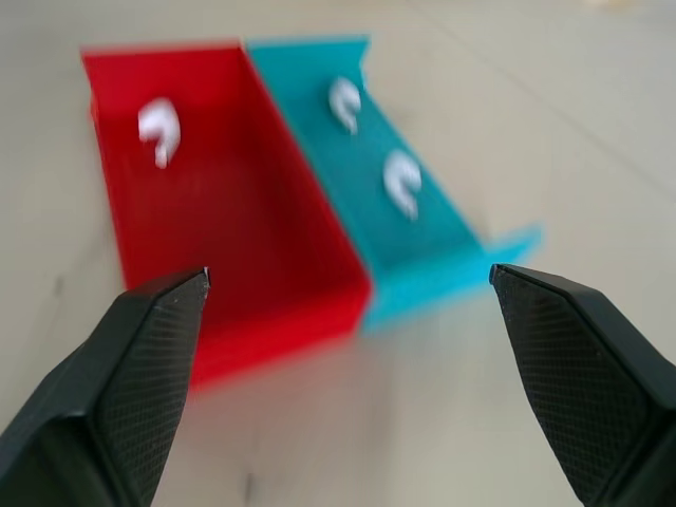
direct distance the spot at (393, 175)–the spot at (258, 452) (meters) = 0.139
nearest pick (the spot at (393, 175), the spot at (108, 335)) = spot at (108, 335)
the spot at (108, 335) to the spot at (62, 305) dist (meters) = 0.100
